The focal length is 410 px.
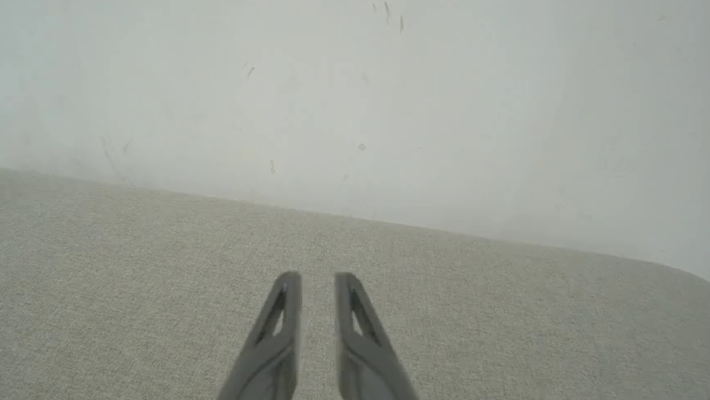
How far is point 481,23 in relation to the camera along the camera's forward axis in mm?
483

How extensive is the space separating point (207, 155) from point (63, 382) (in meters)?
0.417

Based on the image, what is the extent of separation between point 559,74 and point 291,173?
1.180ft

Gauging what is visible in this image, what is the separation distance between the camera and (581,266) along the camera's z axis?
451 millimetres

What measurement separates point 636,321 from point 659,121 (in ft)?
0.888

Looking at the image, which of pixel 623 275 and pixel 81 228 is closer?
pixel 81 228

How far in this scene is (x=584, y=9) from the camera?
0.467 meters

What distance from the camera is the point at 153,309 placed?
0.940ft

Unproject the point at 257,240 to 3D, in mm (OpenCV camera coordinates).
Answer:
(-98, 41, 396)

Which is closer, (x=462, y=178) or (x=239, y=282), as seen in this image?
(x=239, y=282)

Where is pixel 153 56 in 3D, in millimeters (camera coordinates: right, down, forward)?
(-270, -193, 535)

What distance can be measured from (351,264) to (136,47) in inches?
16.50

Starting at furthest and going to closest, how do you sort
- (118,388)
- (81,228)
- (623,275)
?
(623,275) > (81,228) > (118,388)

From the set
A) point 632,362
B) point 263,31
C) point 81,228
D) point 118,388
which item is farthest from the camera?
point 263,31

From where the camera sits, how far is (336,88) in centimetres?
53.4

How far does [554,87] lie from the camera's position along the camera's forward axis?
1.670 feet

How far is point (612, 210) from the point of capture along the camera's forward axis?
581 millimetres

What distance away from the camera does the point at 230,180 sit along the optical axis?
0.616 m

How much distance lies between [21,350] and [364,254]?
0.284 m

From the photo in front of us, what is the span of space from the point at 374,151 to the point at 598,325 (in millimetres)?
331

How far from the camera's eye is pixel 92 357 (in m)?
0.243

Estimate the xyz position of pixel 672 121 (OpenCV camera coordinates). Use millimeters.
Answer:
(376, -93, 515)

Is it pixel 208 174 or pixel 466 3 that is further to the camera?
pixel 208 174
